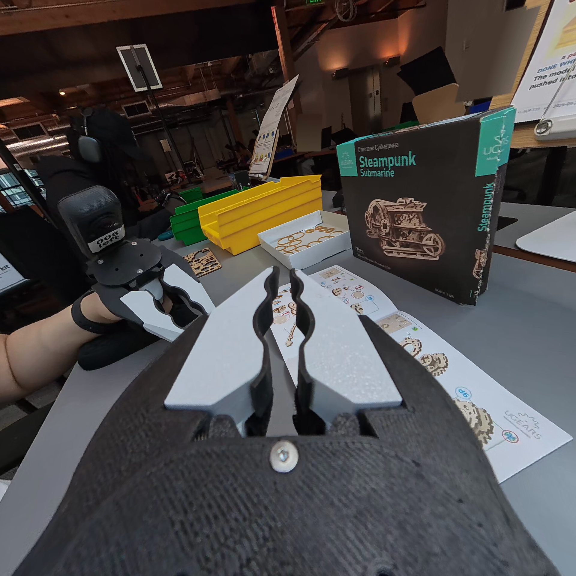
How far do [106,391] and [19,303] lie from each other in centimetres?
292.1

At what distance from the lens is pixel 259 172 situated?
1248mm

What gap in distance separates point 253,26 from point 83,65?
274.3 centimetres

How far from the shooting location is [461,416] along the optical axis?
6.1 cm

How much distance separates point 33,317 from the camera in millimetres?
2143

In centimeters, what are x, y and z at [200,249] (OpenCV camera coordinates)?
(-25.8, -11.2, 70.9)

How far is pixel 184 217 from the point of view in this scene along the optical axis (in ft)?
2.453

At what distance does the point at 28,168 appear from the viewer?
464.1cm

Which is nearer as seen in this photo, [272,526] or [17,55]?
[272,526]

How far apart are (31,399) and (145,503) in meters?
2.134

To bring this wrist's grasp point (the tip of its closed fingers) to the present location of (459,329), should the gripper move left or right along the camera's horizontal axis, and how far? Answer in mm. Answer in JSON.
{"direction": "right", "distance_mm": 167}

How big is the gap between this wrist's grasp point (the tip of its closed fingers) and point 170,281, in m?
0.187

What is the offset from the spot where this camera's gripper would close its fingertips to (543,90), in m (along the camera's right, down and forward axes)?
(0.259, -0.186, 0.090)

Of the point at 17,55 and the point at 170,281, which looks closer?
the point at 170,281

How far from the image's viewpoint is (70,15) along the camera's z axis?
321.9 cm

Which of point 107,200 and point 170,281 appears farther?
point 170,281

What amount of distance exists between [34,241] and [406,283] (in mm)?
1468

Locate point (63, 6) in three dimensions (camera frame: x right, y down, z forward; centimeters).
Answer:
(-293.2, -368.5, 315.9)

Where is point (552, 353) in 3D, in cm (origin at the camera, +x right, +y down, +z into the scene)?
(20.9, 5.2, 19.1)

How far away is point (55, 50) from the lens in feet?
11.239

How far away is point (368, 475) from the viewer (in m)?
0.047

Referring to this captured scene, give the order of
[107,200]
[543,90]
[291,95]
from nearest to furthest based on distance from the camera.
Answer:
[107,200] → [543,90] → [291,95]

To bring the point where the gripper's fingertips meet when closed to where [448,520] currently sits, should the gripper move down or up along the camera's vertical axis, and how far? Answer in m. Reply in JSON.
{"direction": "down", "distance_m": 0.053}

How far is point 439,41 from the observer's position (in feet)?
15.874

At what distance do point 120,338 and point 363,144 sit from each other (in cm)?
40.4

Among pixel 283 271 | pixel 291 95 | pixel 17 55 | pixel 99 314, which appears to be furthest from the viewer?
pixel 17 55

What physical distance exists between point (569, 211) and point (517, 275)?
0.682 feet
